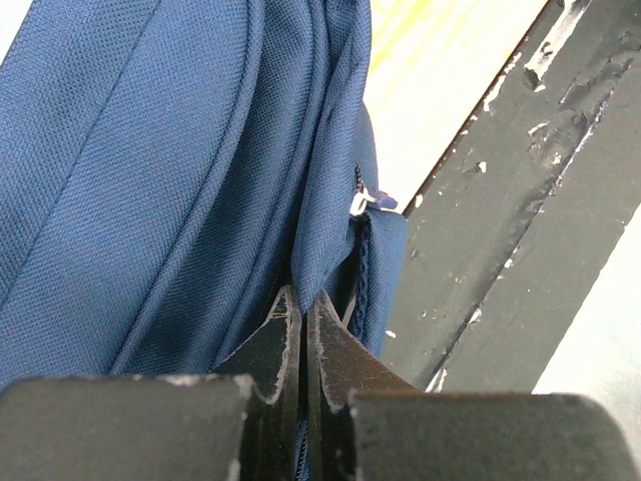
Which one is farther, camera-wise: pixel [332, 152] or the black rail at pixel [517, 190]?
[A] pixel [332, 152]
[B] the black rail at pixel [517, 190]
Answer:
[B]
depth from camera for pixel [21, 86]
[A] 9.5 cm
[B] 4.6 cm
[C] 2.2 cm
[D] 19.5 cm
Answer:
[A]
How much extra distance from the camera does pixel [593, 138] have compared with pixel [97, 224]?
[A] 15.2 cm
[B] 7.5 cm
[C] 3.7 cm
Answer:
[A]
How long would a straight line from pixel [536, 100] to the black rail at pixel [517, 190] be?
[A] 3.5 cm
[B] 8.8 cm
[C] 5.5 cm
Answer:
[C]
